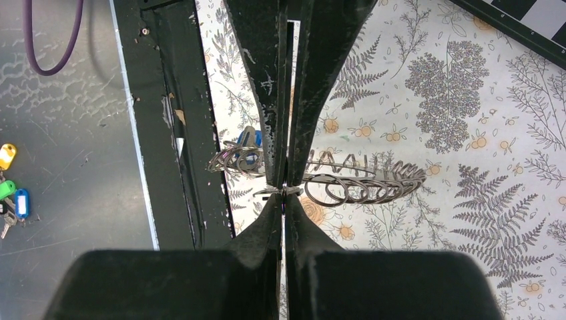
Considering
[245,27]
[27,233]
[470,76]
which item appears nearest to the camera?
[245,27]

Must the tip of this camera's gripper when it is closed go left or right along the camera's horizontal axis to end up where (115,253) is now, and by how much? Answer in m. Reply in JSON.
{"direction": "left", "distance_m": 0.019}

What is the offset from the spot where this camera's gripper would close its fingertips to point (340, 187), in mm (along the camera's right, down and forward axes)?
(71, 13, 227)

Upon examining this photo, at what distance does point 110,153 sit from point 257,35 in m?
0.43

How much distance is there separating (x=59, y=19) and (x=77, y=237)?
0.34 meters

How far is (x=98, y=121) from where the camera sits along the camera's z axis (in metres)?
0.44

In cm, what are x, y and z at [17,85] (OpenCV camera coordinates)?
(-43.3, -12.6, 46.2)

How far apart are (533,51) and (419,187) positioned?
0.635ft

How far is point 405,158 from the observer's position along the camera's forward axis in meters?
0.35

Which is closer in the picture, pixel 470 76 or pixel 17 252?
pixel 470 76

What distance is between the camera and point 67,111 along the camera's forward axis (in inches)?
17.59

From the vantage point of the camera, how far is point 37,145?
464mm

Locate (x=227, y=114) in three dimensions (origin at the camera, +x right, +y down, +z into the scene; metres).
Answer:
(-0.079, -0.067, 0.396)

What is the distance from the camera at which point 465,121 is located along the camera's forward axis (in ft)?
1.11

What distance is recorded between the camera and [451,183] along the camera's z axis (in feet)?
1.14

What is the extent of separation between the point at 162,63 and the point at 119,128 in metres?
0.12

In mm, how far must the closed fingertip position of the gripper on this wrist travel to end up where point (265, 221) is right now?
46

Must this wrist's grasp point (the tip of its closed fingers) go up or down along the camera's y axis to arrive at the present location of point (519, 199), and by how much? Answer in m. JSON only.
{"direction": "down", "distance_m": 0.024}

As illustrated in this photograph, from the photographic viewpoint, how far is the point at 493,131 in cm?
33.3

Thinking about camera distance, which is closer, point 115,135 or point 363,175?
point 363,175

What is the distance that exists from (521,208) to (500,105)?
123mm

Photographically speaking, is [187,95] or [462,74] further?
[187,95]

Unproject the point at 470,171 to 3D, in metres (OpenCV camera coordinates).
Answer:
(0.220, 0.009, 0.341)

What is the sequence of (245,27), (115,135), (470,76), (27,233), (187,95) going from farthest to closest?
(27,233), (115,135), (187,95), (470,76), (245,27)

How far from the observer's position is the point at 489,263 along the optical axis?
34.4 cm

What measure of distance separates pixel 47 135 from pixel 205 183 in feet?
0.93

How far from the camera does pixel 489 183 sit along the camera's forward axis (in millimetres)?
338
